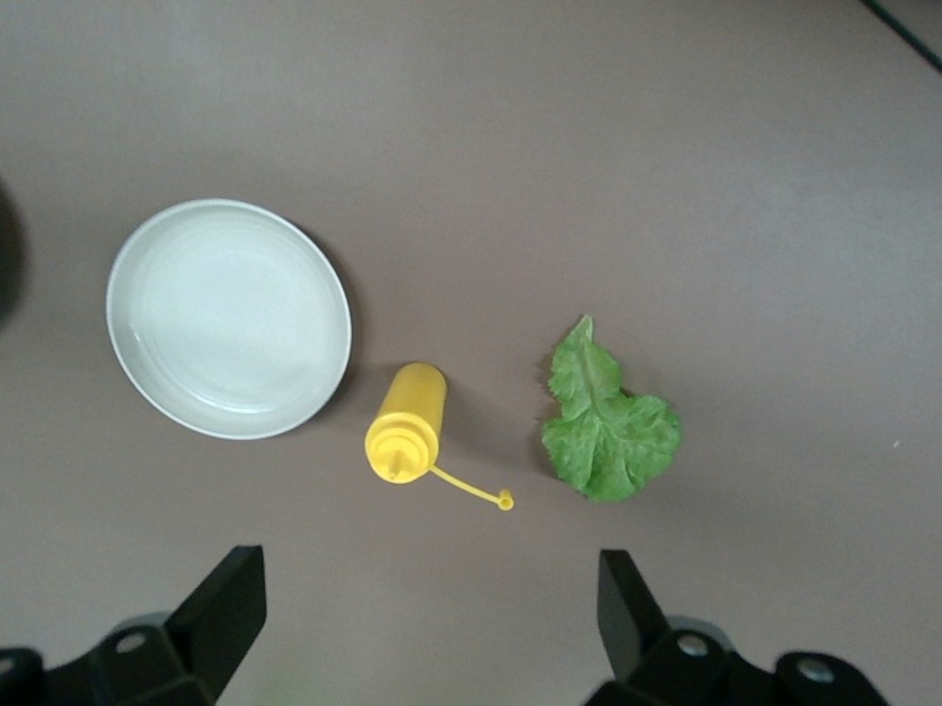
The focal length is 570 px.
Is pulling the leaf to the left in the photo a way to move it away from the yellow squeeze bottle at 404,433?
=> no
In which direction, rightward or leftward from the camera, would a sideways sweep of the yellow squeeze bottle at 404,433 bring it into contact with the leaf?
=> rightward
